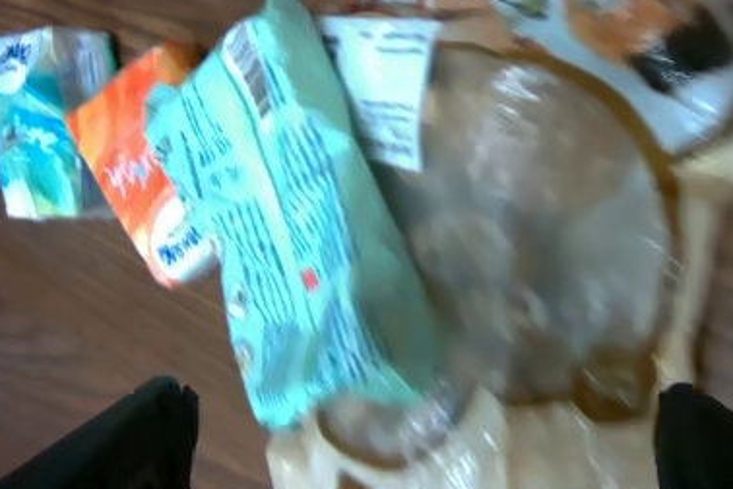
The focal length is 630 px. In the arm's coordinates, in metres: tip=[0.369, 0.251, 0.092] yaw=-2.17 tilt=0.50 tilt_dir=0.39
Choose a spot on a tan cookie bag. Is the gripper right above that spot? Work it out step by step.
Tan cookie bag: at (602, 224)
Spot straight below the gripper: (554, 282)
Gap right in the image ≈ 0.011 m
Gap up in the image ≈ 0.016 m
Image right, in the arm's axes = (cos(yaw), sin(yaw)) = (cos(-2.17), sin(-2.17)) = (-0.564, -0.826)
Image up, in the arm's axes = (-sin(yaw), cos(yaw)) = (0.826, -0.564)
Move = gap right * image right + gap up * image up = 0.011 * (-0.564, -0.826) + 0.016 * (0.826, -0.564) = (0.007, -0.018) m
New position = tip + move = (0.369, 0.251) + (0.007, -0.018) = (0.376, 0.233) m
Distance to move = sqrt(0.007^2 + (-0.018)^2) = 0.019 m
Lined up (within 0.02 m)? 0.019 < 0.02, so yes
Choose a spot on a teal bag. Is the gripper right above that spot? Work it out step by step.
Teal bag: at (289, 224)
Spot straight below the gripper: (554, 282)
Gap right in the image ≈ -0.068 m
Gap up in the image ≈ 0.012 m
Image right, in the arm's axes = (cos(yaw), sin(yaw)) = (cos(-2.17), sin(-2.17)) = (-0.564, -0.826)
Image up, in the arm's axes = (-sin(yaw), cos(yaw)) = (0.826, -0.564)
Move = gap right * image right + gap up * image up = -0.068 * (-0.564, -0.826) + 0.012 * (0.826, -0.564) = (0.048, 0.049) m
New position = tip + move = (0.369, 0.251) + (0.048, 0.049) = (0.417, 0.300) m
Distance to move = sqrt(0.048^2 + 0.049^2) = 0.069 m
Lined up (within 0.02 m)? 0.069 >= 0.02, so no
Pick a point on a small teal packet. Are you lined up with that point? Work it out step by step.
Small teal packet: at (28, 117)
Spot straight below the gripper: (554, 282)
Gap right in the image ≈ -0.205 m
Gap up in the image ≈ 0.036 m
Image right, in the arm's axes = (cos(yaw), sin(yaw)) = (cos(-2.17), sin(-2.17)) = (-0.564, -0.826)
Image up, in the arm's axes = (-sin(yaw), cos(yaw)) = (0.826, -0.564)
Move = gap right * image right + gap up * image up = -0.205 * (-0.564, -0.826) + 0.036 * (0.826, -0.564) = (0.145, 0.149) m
New position = tip + move = (0.369, 0.251) + (0.145, 0.149) = (0.514, 0.400) m
Distance to move = sqrt(0.145^2 + 0.149^2) = 0.208 m
Lined up (within 0.02 m)? 0.208 >= 0.02, so no
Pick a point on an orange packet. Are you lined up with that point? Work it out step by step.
Orange packet: at (142, 175)
Spot straight below the gripper: (554, 282)
Gap right in the image ≈ -0.147 m
Gap up in the image ≈ 0.017 m
Image right, in the arm's axes = (cos(yaw), sin(yaw)) = (cos(-2.17), sin(-2.17)) = (-0.564, -0.826)
Image up, in the arm's axes = (-sin(yaw), cos(yaw)) = (0.826, -0.564)
Move = gap right * image right + gap up * image up = -0.147 * (-0.564, -0.826) + 0.017 * (0.826, -0.564) = (0.097, 0.112) m
New position = tip + move = (0.369, 0.251) + (0.097, 0.112) = (0.466, 0.363) m
Distance to move = sqrt(0.097^2 + 0.112^2) = 0.148 m
Lined up (within 0.02 m)? 0.148 >= 0.02, so no
